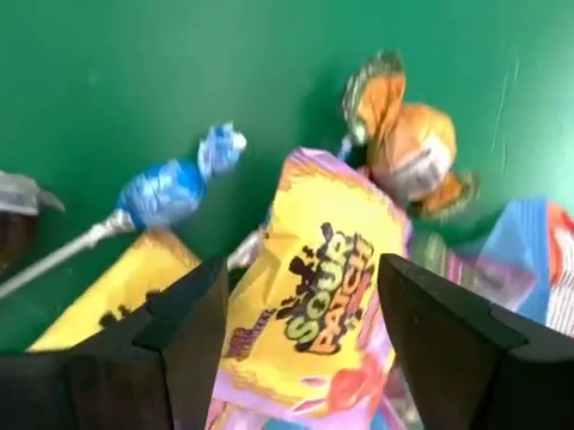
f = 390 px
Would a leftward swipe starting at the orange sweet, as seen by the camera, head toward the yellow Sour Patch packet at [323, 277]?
Yes
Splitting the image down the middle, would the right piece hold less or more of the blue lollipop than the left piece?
Less
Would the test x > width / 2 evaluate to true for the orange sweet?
Yes
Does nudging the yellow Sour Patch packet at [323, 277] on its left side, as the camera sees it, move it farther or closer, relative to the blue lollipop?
Farther
